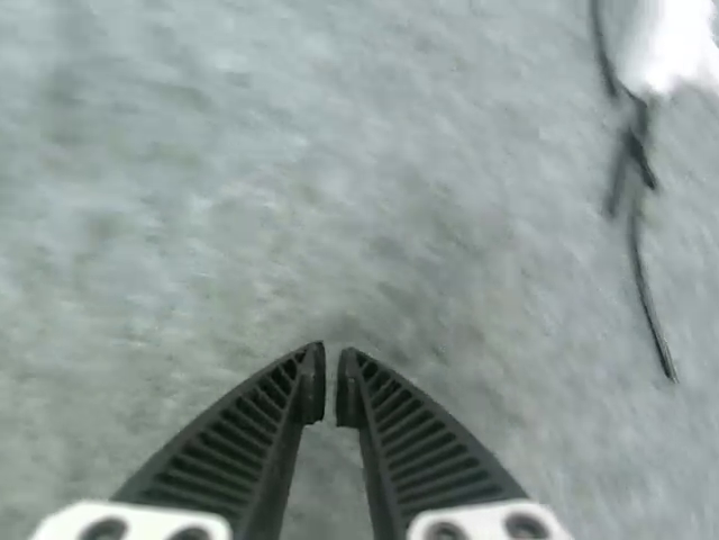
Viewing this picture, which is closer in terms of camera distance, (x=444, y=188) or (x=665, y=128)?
(x=444, y=188)

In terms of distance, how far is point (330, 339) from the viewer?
0.16 m

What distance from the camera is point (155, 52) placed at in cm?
16.2

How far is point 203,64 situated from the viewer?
0.17 meters

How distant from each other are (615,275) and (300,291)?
0.440 feet

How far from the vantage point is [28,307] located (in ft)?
0.43

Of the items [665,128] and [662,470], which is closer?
[662,470]

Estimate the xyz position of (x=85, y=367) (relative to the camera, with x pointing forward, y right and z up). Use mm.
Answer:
(133, -74, -25)

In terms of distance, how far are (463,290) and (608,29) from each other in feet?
0.55

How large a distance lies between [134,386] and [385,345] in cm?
7.5

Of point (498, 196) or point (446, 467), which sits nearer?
point (446, 467)

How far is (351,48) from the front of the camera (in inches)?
7.53

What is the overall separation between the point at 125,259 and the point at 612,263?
184 millimetres

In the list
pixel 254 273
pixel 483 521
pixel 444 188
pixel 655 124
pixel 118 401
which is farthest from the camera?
pixel 655 124

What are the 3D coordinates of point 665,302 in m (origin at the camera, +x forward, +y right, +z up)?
(0.218, 0.127, -0.013)

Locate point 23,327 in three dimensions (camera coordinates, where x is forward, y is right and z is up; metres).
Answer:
(0.130, -0.089, -0.015)

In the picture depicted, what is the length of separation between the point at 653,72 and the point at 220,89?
19.8 cm

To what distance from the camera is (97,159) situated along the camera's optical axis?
0.483 feet

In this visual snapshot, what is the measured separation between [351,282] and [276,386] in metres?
0.06

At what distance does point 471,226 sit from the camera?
0.624 ft

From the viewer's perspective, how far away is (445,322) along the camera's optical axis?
176mm

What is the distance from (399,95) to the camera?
194 millimetres

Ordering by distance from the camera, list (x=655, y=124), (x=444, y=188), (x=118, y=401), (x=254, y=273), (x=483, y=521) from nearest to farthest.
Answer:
(x=483, y=521), (x=118, y=401), (x=254, y=273), (x=444, y=188), (x=655, y=124)
